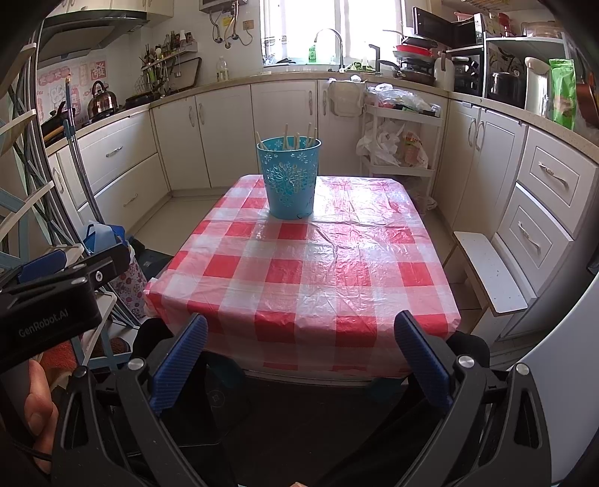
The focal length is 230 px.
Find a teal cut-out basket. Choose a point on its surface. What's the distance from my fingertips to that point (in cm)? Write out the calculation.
Where the fingertips would meet: pixel (303, 314), depth: about 12.9 cm
Teal cut-out basket: pixel (290, 173), depth: about 41.8 cm
Forward = object depth - fingertip depth = 41.8 - 12.9 = 28.9 cm
Right of the fingertips: about -2.2 cm
Down from the fingertips: about -18.3 cm
Total distance = sqrt(forward^2 + right^2 + down^2) = sqrt(28.9^2 + (-2.2)^2 + (-18.3)^2) = 34.3 cm
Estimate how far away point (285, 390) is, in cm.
59.8
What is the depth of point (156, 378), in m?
0.062
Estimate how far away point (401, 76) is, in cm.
90.4
